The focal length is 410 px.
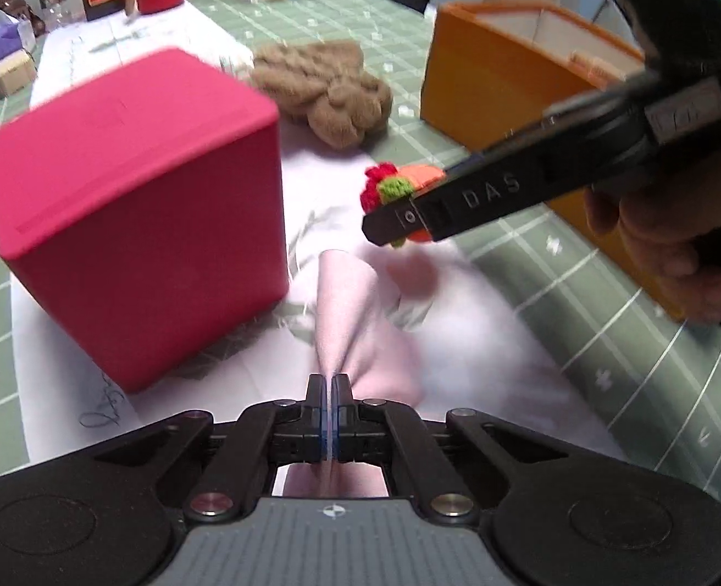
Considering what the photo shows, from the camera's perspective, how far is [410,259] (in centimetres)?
26.3

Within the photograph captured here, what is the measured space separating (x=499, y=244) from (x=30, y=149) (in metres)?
0.286

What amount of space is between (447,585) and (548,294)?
9.69 inches

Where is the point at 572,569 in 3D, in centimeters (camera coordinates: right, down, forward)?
(3.0, 3.8, 4.1)

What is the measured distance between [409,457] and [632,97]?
0.383 feet

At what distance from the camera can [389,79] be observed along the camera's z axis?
16.06 inches

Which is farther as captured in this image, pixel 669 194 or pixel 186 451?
pixel 669 194

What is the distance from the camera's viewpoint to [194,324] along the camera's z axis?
0.630 feet

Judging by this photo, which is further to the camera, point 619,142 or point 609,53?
point 609,53

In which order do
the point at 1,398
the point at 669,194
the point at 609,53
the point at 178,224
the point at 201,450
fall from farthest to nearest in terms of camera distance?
the point at 609,53 → the point at 1,398 → the point at 178,224 → the point at 669,194 → the point at 201,450

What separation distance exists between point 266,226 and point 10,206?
0.376ft

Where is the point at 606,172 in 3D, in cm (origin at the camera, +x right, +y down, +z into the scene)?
(7.5, -3.6, 10.4)

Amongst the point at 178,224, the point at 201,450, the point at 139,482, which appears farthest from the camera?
the point at 178,224

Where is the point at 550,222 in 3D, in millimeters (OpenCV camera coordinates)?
(151, -55, 298)

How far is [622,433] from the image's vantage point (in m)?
0.204

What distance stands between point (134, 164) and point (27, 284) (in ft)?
0.190

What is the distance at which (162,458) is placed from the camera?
69mm

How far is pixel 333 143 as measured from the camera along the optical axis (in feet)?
1.004

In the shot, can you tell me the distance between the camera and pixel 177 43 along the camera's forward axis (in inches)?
17.90

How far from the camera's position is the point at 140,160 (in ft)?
0.406

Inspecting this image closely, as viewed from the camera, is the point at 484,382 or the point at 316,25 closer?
the point at 484,382

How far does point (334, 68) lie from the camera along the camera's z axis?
12.00 inches

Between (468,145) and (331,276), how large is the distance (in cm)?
21.8
